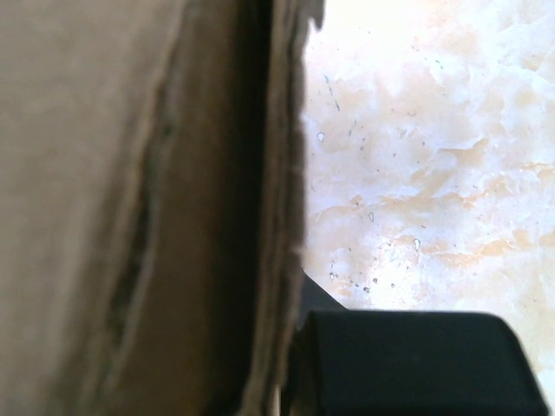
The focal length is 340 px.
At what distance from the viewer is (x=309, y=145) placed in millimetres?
206

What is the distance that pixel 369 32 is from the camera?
20.8cm

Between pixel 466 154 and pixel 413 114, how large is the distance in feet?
0.12

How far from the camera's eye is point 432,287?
0.628 feet

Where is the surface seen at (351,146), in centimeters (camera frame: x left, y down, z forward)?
(-4.4, -3.9, 20.3)

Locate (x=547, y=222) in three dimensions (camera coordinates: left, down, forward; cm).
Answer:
(-15.2, 0.6, 18.9)

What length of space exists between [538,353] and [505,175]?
0.10 m

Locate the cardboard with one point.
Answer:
(131, 209)

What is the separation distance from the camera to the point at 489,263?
0.19 meters

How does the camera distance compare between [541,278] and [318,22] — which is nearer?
[541,278]

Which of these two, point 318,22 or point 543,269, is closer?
point 543,269

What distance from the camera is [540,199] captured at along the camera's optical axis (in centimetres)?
19.0

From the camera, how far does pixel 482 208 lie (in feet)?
0.63

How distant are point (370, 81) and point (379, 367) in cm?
20.3

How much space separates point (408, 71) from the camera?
20.3 cm

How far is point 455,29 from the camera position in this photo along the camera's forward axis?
0.20 metres
